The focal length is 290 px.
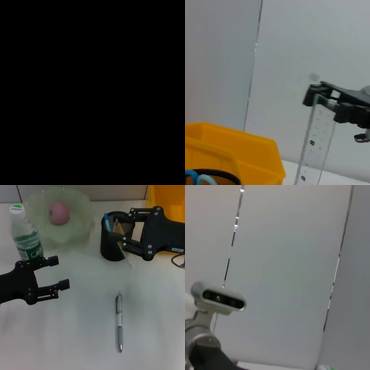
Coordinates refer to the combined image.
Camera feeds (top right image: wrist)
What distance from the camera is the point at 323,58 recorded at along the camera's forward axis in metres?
0.86

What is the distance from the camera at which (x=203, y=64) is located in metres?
0.68

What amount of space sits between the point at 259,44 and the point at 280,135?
29.8 cm

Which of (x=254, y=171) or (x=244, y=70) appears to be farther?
(x=244, y=70)

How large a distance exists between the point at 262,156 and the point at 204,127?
0.512ft

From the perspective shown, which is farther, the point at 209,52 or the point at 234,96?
the point at 234,96

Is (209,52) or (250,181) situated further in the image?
(209,52)

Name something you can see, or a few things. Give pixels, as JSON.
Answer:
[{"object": "clear ruler", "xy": [312, 160]}]

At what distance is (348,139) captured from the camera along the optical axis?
841mm

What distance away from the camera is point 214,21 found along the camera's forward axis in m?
0.69

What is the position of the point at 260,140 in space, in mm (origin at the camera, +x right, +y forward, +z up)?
(-35, 580, -97)

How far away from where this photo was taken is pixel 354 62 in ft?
2.74

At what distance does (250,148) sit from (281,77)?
1.168 ft

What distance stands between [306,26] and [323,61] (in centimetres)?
12.2

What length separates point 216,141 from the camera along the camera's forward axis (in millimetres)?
625

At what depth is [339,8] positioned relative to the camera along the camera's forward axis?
844 millimetres

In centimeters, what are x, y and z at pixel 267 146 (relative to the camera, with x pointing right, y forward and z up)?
(-1.9, 57.1, -10.8)

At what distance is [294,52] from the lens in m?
0.88
